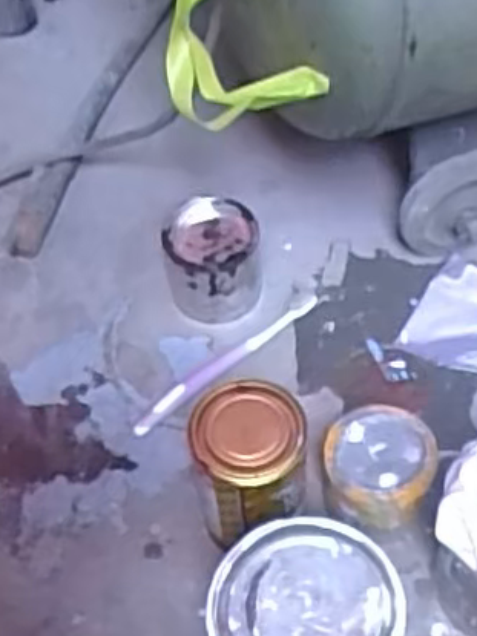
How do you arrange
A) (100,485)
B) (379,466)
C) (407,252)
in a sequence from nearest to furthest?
(379,466) → (100,485) → (407,252)

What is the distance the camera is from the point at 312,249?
84.3 cm

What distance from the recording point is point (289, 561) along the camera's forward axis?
0.532 meters

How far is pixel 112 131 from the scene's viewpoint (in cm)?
89.3

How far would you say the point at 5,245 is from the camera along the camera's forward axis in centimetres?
84.9

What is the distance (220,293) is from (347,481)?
221 mm

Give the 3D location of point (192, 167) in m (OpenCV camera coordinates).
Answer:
(-0.041, -0.137, 0.894)

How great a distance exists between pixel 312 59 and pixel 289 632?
330 millimetres

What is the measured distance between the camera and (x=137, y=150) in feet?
2.945

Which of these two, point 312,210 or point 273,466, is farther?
point 312,210

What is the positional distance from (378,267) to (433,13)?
0.310 metres

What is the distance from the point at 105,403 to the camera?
0.760 metres

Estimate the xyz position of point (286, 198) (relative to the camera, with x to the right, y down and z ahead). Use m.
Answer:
(0.045, -0.109, 0.885)

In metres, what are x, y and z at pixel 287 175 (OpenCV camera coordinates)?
(0.046, -0.131, 0.889)

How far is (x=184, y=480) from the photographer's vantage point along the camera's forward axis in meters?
0.715

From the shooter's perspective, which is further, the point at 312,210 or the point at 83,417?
the point at 312,210

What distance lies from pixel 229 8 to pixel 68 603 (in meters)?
0.415

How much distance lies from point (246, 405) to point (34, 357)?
0.257 meters

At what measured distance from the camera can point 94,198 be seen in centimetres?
88.6

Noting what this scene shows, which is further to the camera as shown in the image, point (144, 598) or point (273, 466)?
point (144, 598)

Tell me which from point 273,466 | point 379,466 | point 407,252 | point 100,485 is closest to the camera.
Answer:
point 273,466

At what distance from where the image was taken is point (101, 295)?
0.823 m

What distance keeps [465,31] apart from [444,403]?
30.1 cm
